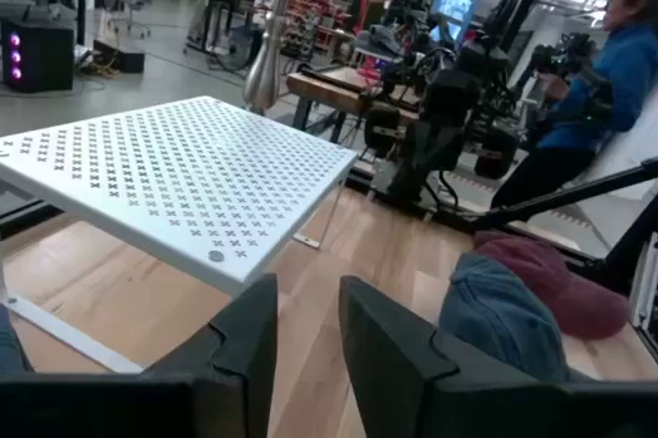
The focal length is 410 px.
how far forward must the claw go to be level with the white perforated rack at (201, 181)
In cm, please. Approximately 22.0 cm.
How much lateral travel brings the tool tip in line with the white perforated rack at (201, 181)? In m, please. 0.068 m left to line up with the white perforated rack at (201, 181).
